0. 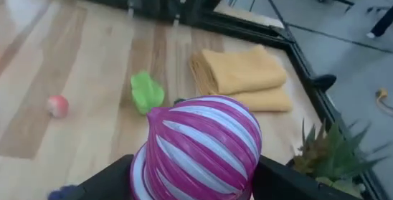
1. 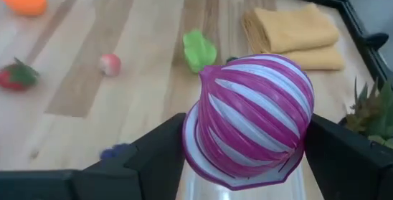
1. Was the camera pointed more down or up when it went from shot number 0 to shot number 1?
down
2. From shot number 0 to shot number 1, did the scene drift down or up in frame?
up
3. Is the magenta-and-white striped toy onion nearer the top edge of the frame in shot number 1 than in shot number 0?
yes
